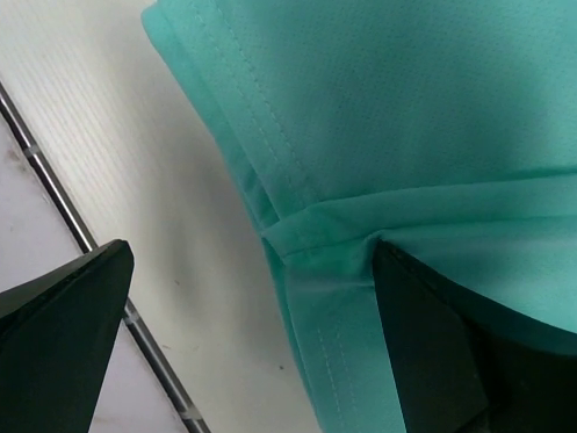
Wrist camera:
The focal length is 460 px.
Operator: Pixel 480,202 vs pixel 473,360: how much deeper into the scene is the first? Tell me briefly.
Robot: It's 2.1 inches deeper.
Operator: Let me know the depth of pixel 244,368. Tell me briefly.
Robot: The camera is 8.5 inches from pixel 244,368.
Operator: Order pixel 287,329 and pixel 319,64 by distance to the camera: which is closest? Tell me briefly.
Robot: Pixel 319,64 is closest.
